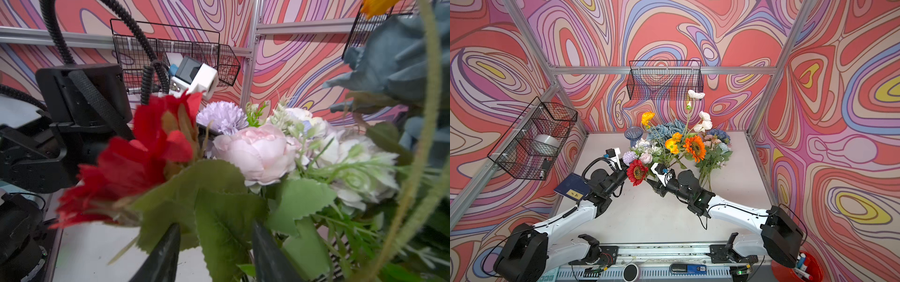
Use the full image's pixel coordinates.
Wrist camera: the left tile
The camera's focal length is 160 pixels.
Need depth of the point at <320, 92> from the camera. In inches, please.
Approx. 21.0 inches
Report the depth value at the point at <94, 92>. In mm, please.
Approx. 142 millimeters
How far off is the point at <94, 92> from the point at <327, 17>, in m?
Approx. 0.645 meters
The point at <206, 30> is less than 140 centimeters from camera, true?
Yes
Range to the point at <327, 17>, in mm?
Approx. 480 millimeters
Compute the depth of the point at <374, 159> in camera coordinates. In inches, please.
Approx. 3.5 inches
